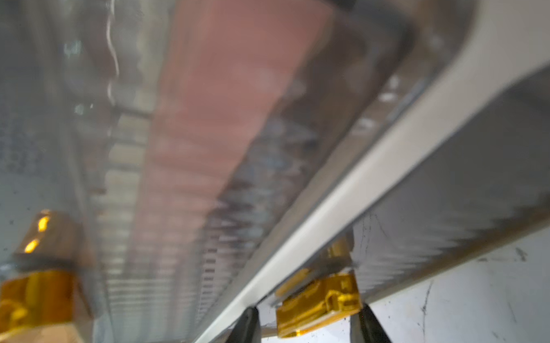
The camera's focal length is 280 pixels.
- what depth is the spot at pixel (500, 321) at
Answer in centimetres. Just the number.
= 9.3
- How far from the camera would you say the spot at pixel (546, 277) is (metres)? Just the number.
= 0.081
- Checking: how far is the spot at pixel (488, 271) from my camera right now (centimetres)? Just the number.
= 9.8
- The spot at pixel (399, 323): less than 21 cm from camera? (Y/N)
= Y.
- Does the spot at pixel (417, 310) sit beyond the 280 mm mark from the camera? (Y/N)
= N.
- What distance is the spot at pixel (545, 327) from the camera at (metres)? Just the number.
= 0.081
